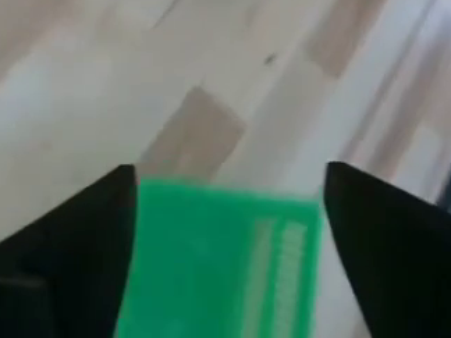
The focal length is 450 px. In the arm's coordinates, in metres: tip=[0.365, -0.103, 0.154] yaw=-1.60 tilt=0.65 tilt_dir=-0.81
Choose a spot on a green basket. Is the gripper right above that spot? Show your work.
Green basket: pixel (220, 284)
Spot straight below the gripper: (72, 166)
Offset right in the image ≈ 0.095 m
Offset up in the image ≈ -0.077 m
Image right, in the arm's axes = (cos(yaw), sin(yaw)) = (cos(-1.60), sin(-1.60)) = (-0.029, -1.000)
Image up, in the arm's axes = (-sin(yaw), cos(yaw)) = (1.000, -0.029)
Move = offset right · image right + offset up · image up = 0.095 · (-0.029, -1.000) + (-0.077) · (1.000, -0.029) = (-0.080, -0.093) m
New position = tip + move = (0.365, -0.103) + (-0.080, -0.093) = (0.285, -0.196) m
Distance to move = √((-0.080)² + (-0.093)²) = 0.123 m
Lined up (within 0.02 m)? 0.123 ≥ 0.02, so no
